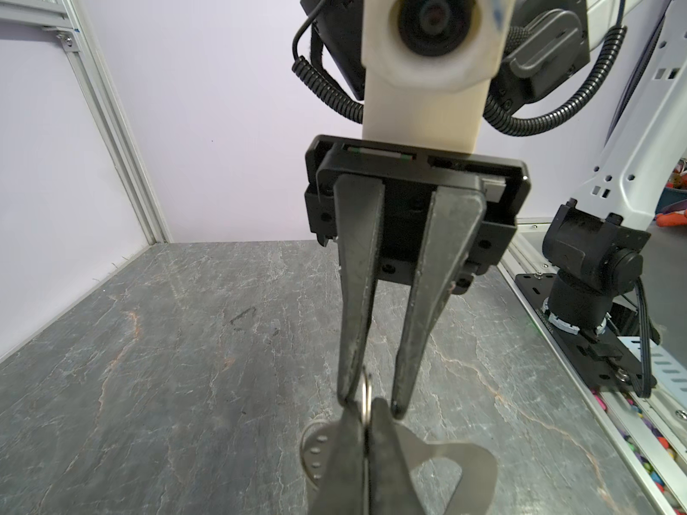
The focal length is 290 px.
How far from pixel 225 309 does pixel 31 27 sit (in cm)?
51.0

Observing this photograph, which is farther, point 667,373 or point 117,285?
point 117,285

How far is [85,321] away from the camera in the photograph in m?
0.46

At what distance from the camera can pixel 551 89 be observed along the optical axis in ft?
0.56

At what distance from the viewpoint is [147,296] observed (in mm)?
499

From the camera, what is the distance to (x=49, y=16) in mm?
474

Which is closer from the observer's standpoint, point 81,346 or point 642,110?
point 642,110

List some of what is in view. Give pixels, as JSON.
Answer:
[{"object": "keyring", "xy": [367, 400]}]

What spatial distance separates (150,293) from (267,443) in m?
0.35

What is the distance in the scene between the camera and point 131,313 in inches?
18.31

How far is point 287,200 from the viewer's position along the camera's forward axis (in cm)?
65.0

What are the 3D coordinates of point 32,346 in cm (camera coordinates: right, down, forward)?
(-42.5, 11.4, 42.3)

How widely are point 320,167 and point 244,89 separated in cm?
53.3

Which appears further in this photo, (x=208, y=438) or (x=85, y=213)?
(x=85, y=213)

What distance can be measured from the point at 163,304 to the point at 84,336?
0.326ft

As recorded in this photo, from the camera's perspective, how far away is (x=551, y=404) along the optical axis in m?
0.29

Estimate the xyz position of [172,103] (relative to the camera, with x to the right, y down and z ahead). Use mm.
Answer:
(-331, -282, 580)

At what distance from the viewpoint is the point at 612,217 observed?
0.28 metres
